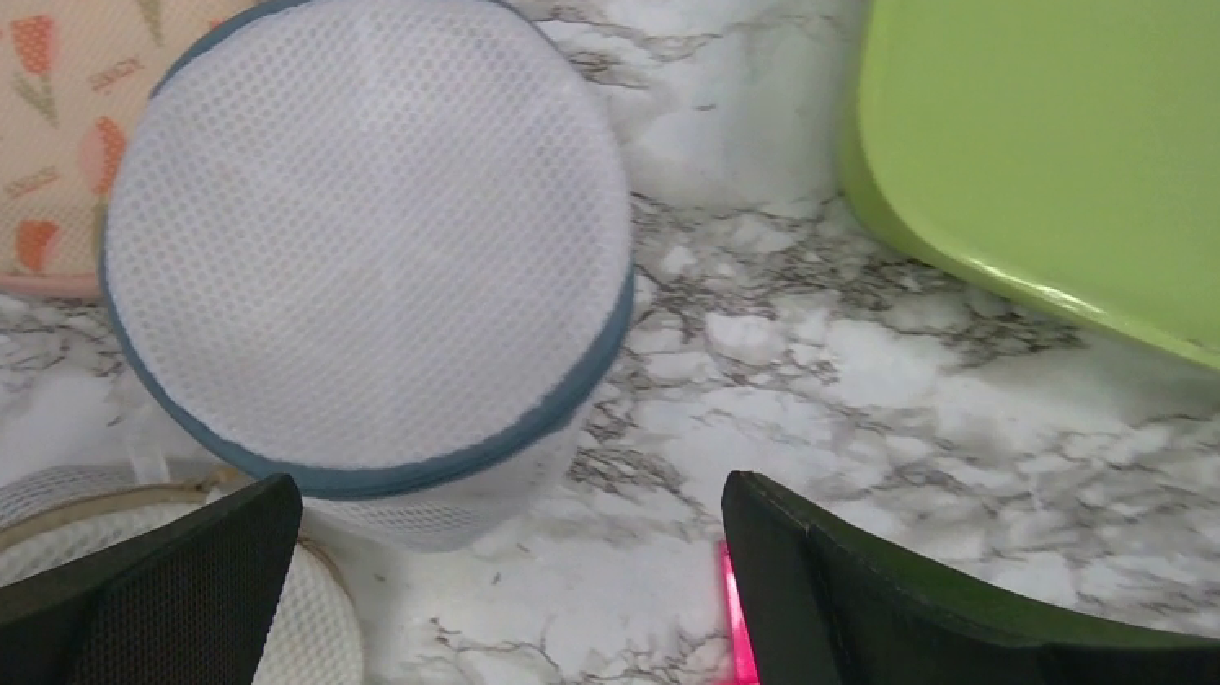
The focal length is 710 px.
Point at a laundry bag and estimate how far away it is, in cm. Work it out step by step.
Location: (367, 276)
Endpoints: (130, 141), (619, 351)
Span in pixels = √((619 − 130)² + (351 − 141)²) = 532 px
True span ≈ 15.7 cm
Distance = focal length × true span / span in pixels = 710 × 15.7 / 532 = 21.0 cm
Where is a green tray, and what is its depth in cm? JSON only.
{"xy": [1034, 137], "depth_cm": 32.8}
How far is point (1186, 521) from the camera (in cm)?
34.2
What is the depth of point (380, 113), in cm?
21.9
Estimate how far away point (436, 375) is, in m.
0.204
